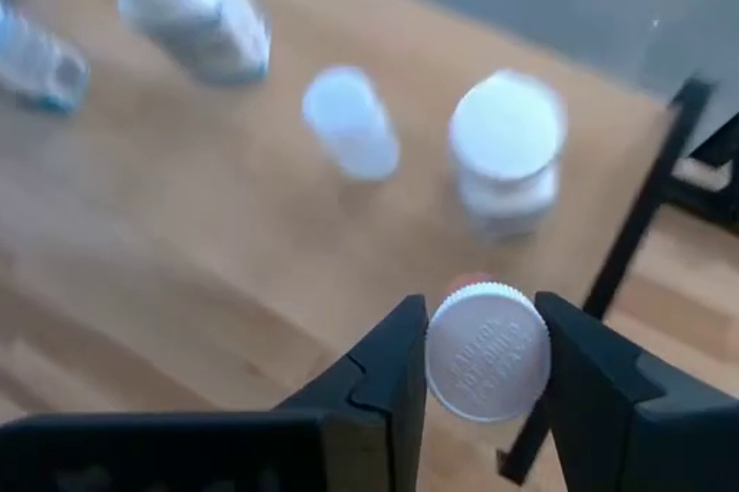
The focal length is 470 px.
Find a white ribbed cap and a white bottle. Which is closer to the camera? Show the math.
White ribbed cap: at (489, 343), depth ≈ 9.1 cm
White bottle: at (508, 124), depth ≈ 16.3 cm
Compare the depths: 9.1 < 16.3
Closer: white ribbed cap
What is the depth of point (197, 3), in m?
0.21
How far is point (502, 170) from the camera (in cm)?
16.0
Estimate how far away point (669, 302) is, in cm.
36.5
